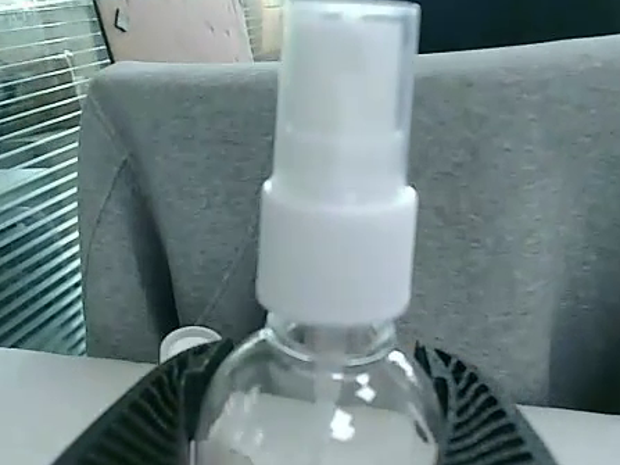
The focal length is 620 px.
**Work out how far the point at x=301, y=436 is from the camera's viewpoint. Answer in cm. Tell me briefly.**
Roughly 9.8 centimetres from the viewpoint.

**Work out how far the point at x=260, y=410 is from the camera's viewpoint. Answer in cm. Tell me briefly.**
Roughly 10.1 centimetres from the viewpoint.

**Work out how far the point at x=149, y=132 is from the camera's viewpoint. Answer in cm. Tell me briefly.**
Roughly 41.7 centimetres from the viewpoint.

**Work out how far the point at x=218, y=447 is from the camera's viewpoint. Answer in cm. Tell me briefly.**
Roughly 10.2 centimetres from the viewpoint.

**Work out how far the point at x=451, y=410 is from the camera's viewpoint. Answer in cm. Tell me briefly.**
Roughly 10.3 centimetres from the viewpoint.

**Work out how far the point at x=119, y=221 is from the camera's viewpoint. Answer in cm. Tell me briefly.**
Roughly 46.2 centimetres from the viewpoint.

**What depth does the camera see the point at x=158, y=211 at? Answer in cm. Tell me briefly.**
About 44.2 centimetres.

